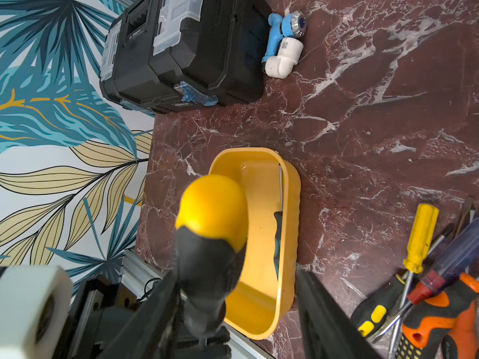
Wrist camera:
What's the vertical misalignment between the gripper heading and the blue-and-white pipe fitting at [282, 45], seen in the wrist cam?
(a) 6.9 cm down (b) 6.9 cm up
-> (b)
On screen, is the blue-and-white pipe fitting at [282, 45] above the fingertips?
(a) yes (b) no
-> (a)
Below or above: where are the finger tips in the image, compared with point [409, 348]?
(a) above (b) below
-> (a)
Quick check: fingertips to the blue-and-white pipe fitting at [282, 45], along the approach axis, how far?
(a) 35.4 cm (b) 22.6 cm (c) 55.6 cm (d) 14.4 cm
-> (a)
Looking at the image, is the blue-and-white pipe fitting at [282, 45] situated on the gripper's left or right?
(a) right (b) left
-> (a)
